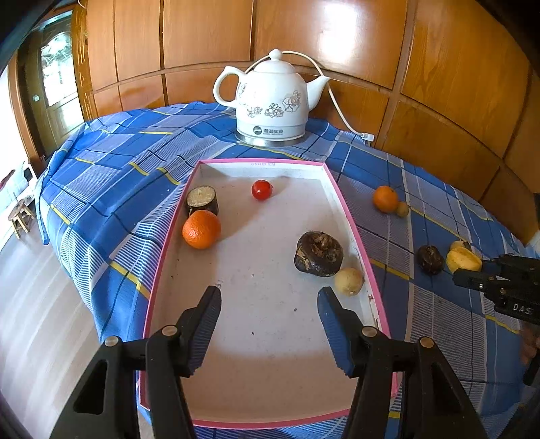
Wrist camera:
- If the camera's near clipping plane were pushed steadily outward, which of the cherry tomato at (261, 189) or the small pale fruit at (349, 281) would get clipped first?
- The small pale fruit.
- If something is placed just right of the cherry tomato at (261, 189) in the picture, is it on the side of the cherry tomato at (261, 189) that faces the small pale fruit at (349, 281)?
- Yes.
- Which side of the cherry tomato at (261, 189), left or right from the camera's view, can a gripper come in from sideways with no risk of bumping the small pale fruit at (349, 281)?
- Left.
